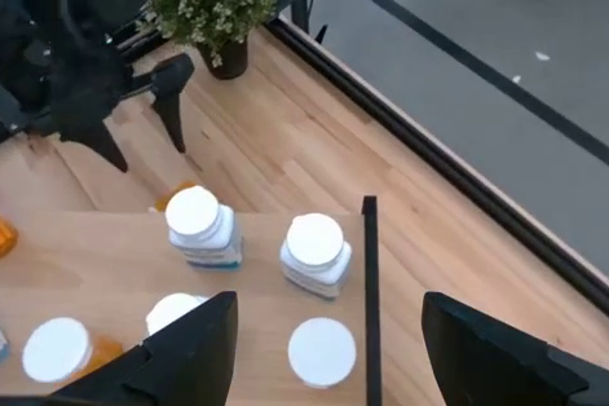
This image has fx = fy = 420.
Operator: Where is the white-capped bottle seen at (204, 233) left-right relative to the gripper fingers, and how far? Answer in a sentence.
Robot: To be in line with the white-capped bottle seen at (204, 233), the fingertips should slide 7.6 centimetres to the left.
Operator: Depth estimate for the white cap seen at (322, 343), please. Answer in a sentence.
Robot: The depth of the white cap seen at (322, 343) is 28.1 centimetres.
Operator: What is the depth gap between the gripper fingertips and the white-capped bottle seen at (204, 233), along the approach direction only? Answer in a sentence.
Robot: In the pointing direction, the distance still to close between the jaws and the white-capped bottle seen at (204, 233) is 19.0 centimetres.
